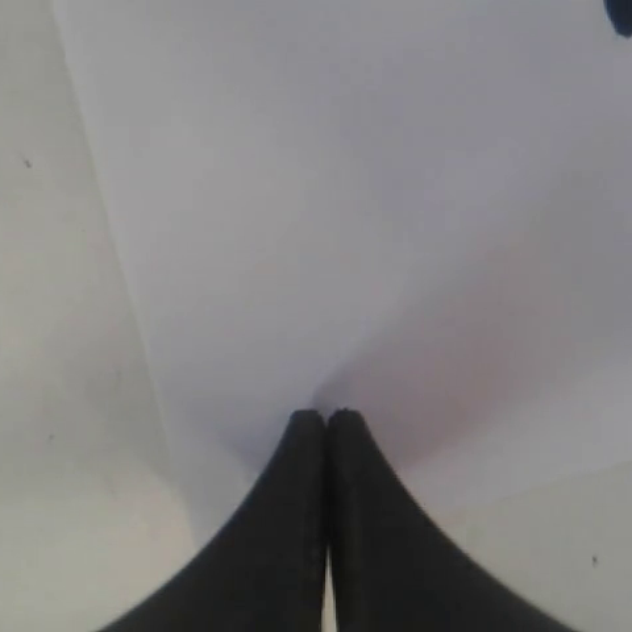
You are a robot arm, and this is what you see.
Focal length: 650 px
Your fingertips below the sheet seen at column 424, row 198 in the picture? yes
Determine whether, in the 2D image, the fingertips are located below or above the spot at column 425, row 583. above
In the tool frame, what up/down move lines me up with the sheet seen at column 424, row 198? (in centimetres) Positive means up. 4.5
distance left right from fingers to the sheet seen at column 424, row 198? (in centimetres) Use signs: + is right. 1.9
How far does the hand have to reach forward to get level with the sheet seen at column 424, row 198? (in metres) 0.020
